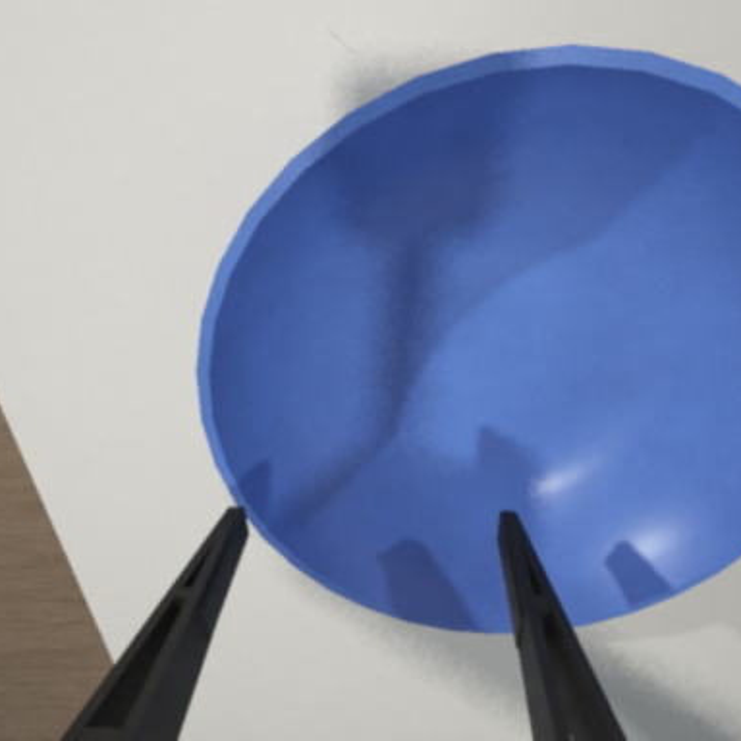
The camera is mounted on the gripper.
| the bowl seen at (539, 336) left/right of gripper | right |
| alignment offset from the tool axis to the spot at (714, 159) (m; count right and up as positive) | [0.072, 0.079] |
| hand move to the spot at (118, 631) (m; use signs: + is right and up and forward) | [-0.115, -0.116, 0.051] |
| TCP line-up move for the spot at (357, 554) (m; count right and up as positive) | [-0.007, -0.036] |
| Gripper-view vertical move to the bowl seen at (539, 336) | up |
